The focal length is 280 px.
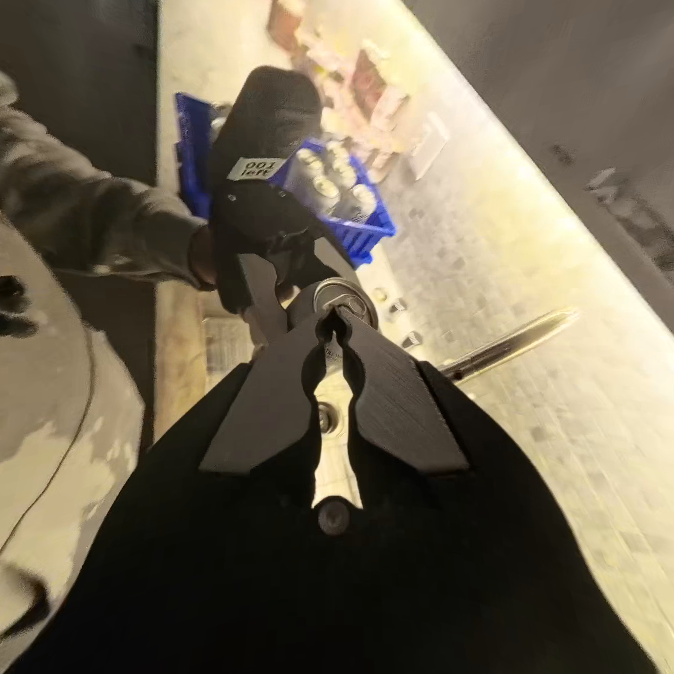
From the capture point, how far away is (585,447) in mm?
469

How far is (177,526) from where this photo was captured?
0.054 m

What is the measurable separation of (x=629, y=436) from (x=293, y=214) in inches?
22.40

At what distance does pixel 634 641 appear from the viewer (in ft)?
0.138

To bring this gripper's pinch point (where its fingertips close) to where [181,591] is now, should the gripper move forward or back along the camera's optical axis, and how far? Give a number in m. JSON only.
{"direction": "back", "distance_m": 0.110}

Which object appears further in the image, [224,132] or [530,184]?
[530,184]

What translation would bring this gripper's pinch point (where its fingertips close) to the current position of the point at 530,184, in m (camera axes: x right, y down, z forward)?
(0.369, -0.276, 0.386)

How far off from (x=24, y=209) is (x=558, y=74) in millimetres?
442

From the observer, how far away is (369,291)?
793 mm

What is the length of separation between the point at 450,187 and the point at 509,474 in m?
0.781

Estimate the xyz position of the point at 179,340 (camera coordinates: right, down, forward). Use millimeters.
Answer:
(-277, 6, 497)

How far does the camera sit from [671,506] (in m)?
0.388

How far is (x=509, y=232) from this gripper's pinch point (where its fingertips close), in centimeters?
58.1

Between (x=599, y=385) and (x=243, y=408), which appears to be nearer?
(x=243, y=408)

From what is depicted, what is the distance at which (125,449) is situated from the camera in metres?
0.307

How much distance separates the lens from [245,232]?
0.660 ft

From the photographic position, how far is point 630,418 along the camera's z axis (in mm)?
422

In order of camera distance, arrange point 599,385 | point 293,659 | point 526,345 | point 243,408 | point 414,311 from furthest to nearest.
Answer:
point 414,311 > point 599,385 > point 526,345 > point 243,408 > point 293,659

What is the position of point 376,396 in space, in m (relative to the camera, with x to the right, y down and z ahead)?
(0.012, 0.017, 0.083)

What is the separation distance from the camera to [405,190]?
82.5 cm

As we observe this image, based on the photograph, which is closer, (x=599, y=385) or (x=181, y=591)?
(x=181, y=591)

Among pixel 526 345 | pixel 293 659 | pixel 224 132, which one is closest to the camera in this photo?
pixel 293 659

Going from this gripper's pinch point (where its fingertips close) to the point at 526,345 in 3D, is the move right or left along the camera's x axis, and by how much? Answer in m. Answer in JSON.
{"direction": "right", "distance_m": 0.222}

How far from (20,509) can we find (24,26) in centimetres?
325.4

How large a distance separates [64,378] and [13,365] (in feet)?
0.135

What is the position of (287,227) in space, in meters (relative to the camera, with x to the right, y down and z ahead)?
(-0.039, -0.086, 0.222)

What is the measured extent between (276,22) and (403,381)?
193.0 cm
